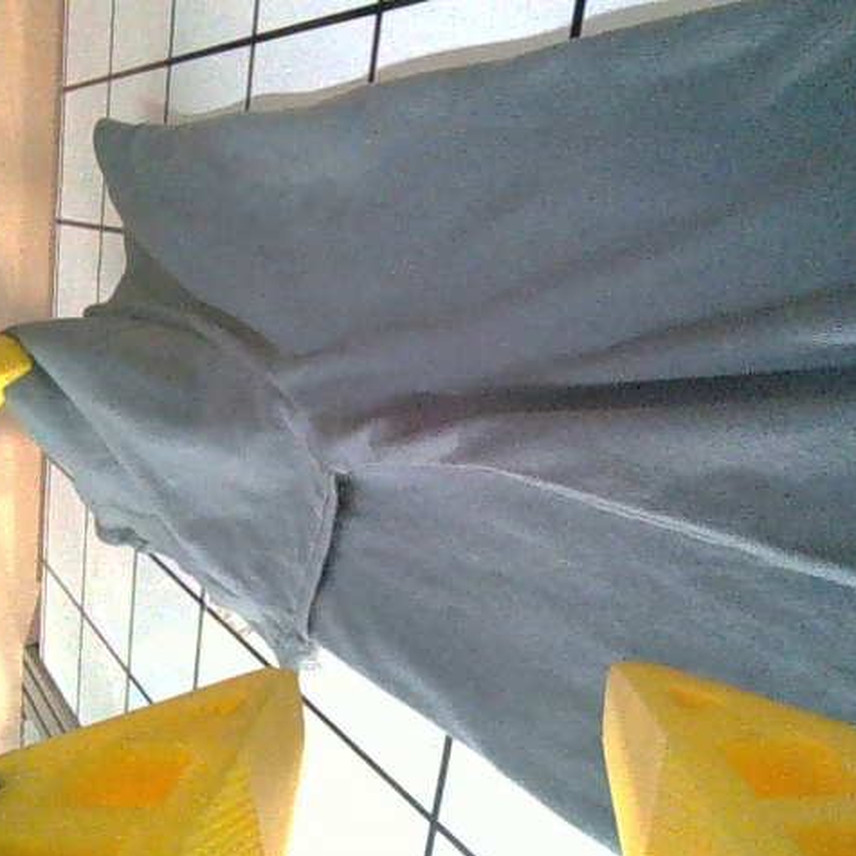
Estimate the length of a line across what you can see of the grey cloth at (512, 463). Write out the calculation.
Actual span ~ 23.0 cm
Endpoints: (512, 62), (512, 777)
Apparent span = 777 - 62 = 715 px
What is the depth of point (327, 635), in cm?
30.8
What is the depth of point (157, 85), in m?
0.43
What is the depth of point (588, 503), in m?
0.21
